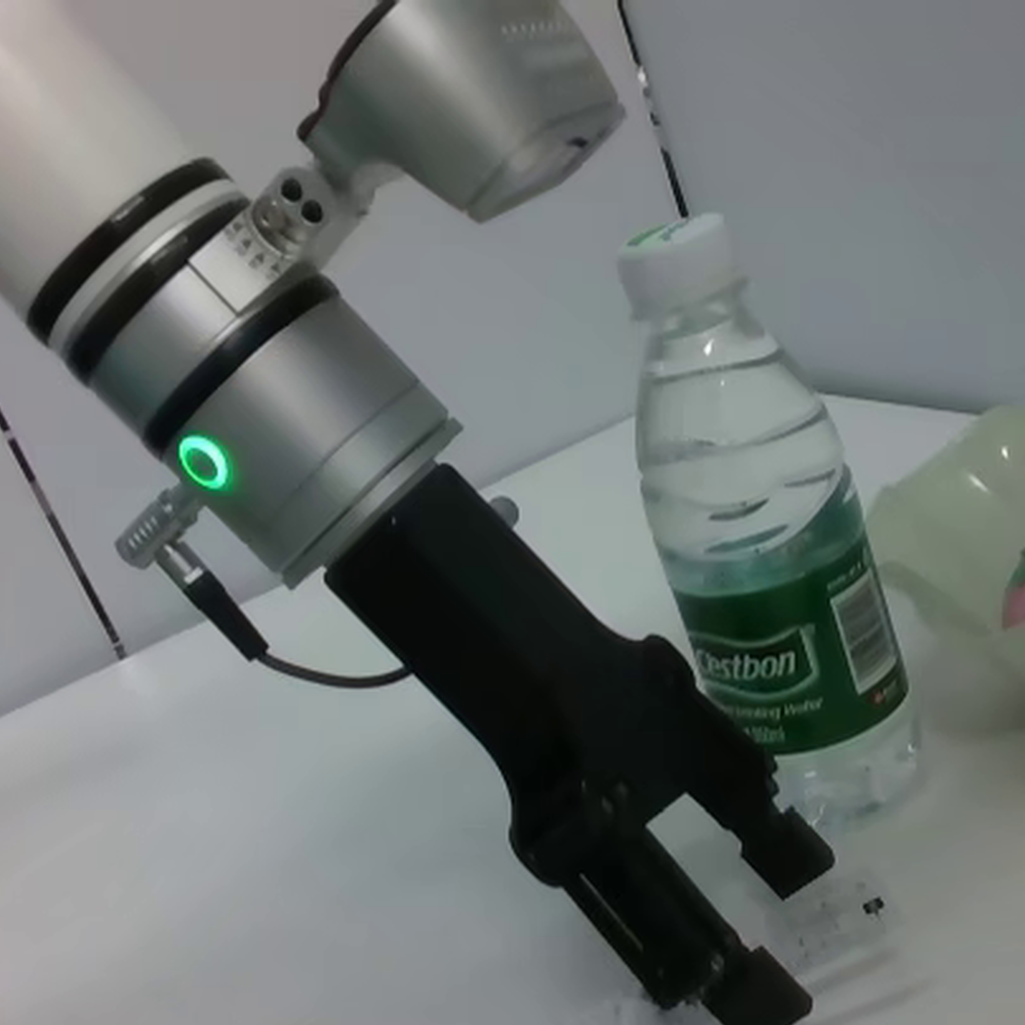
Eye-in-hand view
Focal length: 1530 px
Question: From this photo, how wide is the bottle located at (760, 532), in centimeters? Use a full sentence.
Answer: The breadth of the bottle located at (760, 532) is about 5.9 cm.

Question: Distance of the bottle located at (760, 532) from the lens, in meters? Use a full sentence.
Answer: Looking through the camera, the bottle located at (760, 532) is about 0.419 m away.

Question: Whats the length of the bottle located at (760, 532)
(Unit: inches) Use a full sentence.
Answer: The length of the bottle located at (760, 532) is about 7.0 in.

